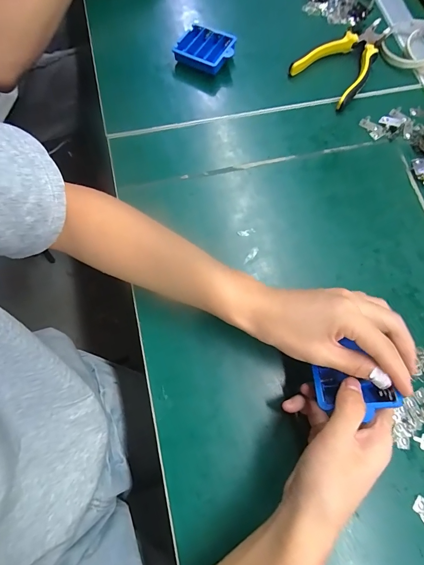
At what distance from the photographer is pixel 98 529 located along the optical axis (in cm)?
42.1

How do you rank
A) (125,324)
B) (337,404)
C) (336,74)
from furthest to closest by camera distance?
(125,324) → (336,74) → (337,404)

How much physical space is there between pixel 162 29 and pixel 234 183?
0.277 metres

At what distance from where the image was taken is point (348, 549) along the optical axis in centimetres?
28.9

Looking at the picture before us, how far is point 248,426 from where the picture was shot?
1.049 ft

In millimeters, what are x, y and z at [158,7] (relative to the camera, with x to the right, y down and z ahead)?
(-81, -417, 483)

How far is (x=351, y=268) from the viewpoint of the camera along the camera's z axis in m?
0.373

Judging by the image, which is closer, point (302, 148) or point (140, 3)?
point (302, 148)

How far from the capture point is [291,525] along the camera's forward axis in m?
0.229

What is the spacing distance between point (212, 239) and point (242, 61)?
0.297 m

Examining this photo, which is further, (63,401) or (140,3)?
(140,3)

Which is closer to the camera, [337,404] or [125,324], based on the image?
[337,404]

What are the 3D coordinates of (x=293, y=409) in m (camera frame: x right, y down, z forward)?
(0.075, 0.117, 0.292)

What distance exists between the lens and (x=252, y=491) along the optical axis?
0.295m

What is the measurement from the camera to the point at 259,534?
250 millimetres

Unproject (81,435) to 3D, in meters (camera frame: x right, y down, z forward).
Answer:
(-0.158, 0.186, 0.387)

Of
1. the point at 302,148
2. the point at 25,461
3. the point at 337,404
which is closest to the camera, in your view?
the point at 337,404

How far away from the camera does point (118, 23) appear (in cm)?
47.7

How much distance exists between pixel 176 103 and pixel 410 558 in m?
0.561

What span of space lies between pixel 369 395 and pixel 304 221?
20.5 centimetres

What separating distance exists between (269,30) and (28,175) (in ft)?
1.429

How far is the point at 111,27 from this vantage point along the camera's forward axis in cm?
47.8
